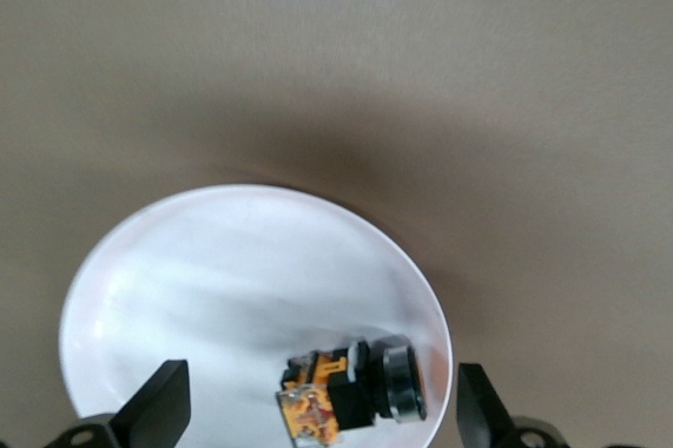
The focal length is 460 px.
Q: Gripper needs to go left or right to reach the plate @ (203, 278)?
A: left
Q: Compute the x-y correction (gripper frame, no approach) needed to point the gripper at the orange switch @ (348, 395). Roughly is fine.
A: right by 7mm, down by 27mm
Q: How much does the wrist need to advance for the fingertips to be even with the orange switch @ (348, 395)? Roughly is fine.
A: 33mm
Q: For the plate @ (203, 278), give the up-or-down offset from the gripper's boresight in the wrist image. Roughly is fine.
A: up by 20mm
